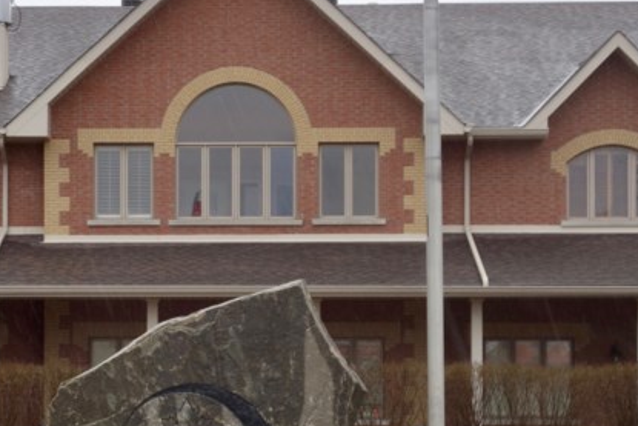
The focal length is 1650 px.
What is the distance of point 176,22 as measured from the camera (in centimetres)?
3168

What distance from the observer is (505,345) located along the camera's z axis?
1257 inches

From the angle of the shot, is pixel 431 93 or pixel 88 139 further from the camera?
pixel 88 139

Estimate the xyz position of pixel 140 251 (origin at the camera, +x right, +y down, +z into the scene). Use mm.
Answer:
(-3331, 711, 30848)

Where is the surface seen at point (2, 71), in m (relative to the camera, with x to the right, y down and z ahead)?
(-6.58, -2.95, 34.27)

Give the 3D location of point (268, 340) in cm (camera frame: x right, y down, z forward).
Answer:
(-38, 96, 1247)

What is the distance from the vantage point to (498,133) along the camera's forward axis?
105 feet

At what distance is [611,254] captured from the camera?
3119 cm

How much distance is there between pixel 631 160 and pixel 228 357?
21.5 m

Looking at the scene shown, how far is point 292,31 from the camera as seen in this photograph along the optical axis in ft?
104

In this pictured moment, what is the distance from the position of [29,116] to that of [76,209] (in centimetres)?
198

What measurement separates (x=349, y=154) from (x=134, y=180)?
13.6 ft

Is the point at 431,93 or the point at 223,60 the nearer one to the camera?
the point at 431,93

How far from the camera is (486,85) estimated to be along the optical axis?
3416cm

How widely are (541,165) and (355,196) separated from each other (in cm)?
369

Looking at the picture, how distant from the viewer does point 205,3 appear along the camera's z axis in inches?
1250

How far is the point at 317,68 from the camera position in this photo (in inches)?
1251

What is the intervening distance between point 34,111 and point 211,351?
64.1 ft

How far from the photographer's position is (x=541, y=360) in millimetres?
32019

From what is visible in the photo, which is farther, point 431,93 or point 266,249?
point 266,249

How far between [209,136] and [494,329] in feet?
21.5
